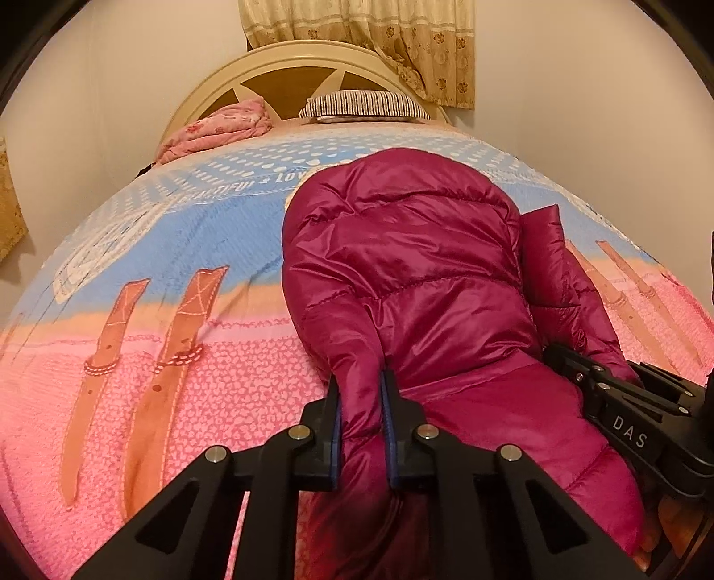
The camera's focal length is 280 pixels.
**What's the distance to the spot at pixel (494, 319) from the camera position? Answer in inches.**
about 5 inches

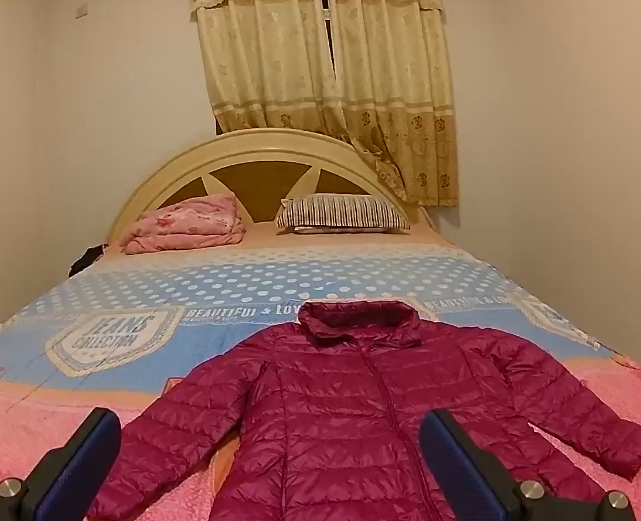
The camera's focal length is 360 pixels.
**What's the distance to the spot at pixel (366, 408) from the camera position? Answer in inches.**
about 18 inches

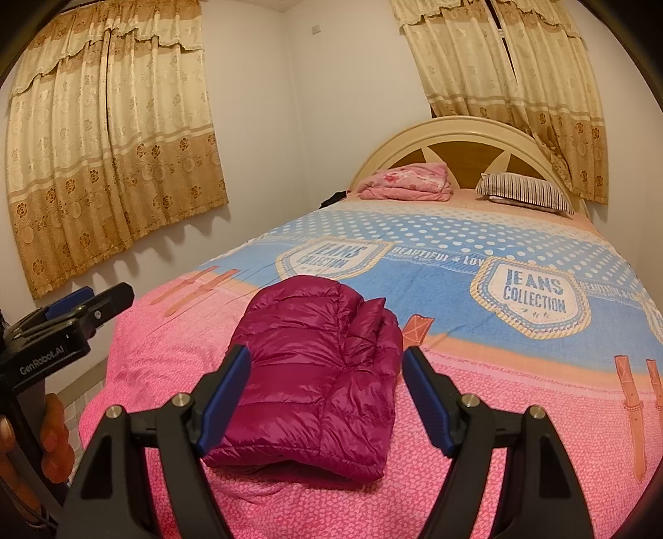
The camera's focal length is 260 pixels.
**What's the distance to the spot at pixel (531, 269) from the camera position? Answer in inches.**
about 20 inches

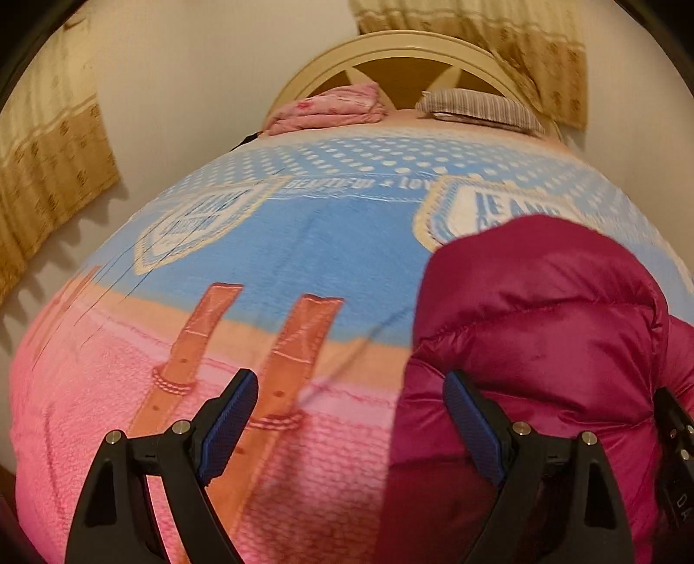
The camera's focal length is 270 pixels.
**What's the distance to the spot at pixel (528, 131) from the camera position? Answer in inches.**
about 34 inches

